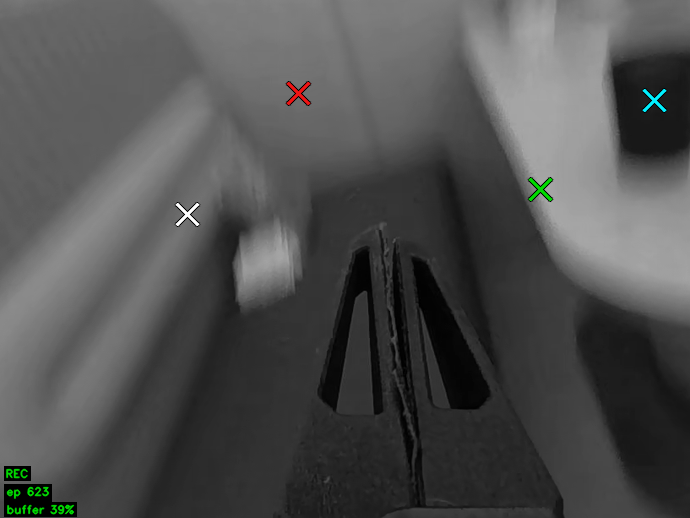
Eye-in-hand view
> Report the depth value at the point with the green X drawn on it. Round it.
0.6 m
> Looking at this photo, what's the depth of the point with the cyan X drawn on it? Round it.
0.5 m
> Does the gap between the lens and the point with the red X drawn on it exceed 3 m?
no
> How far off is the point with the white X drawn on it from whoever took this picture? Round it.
1.0 m
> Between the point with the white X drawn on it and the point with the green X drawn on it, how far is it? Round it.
0.7 m
